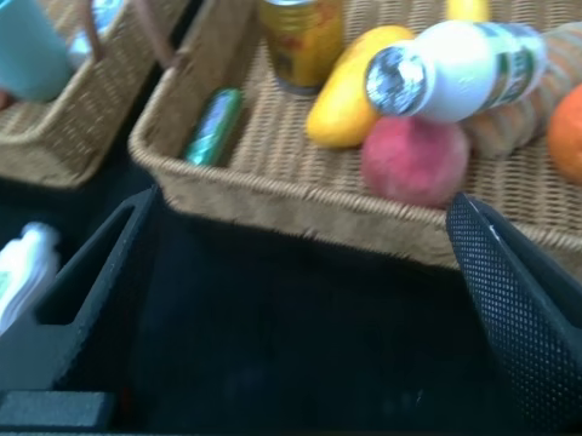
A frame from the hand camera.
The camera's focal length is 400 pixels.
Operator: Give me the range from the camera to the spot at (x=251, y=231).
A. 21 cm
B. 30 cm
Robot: B.
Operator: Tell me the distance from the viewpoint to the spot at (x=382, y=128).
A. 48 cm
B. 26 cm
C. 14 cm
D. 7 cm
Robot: B.
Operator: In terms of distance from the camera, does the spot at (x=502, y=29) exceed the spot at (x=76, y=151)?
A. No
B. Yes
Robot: A.
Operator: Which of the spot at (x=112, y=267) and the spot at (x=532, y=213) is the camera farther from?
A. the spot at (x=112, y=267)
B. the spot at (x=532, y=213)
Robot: B.
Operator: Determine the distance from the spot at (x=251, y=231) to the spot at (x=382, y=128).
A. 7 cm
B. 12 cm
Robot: B.
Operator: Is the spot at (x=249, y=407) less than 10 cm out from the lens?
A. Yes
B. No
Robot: B.
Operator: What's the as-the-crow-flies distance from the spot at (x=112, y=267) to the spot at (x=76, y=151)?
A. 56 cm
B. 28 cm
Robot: B.
